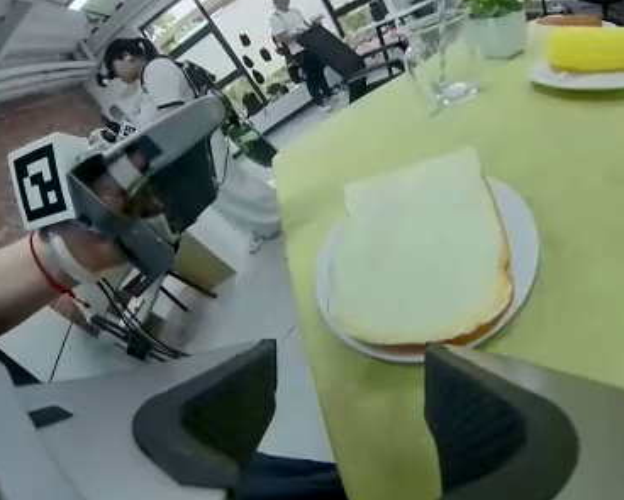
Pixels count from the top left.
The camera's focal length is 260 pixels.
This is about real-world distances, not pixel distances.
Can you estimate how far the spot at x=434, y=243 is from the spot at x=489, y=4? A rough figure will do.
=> 355 millimeters
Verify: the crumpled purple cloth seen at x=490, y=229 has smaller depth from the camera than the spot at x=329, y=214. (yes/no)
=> I can't spot any crumpled purple cloth.
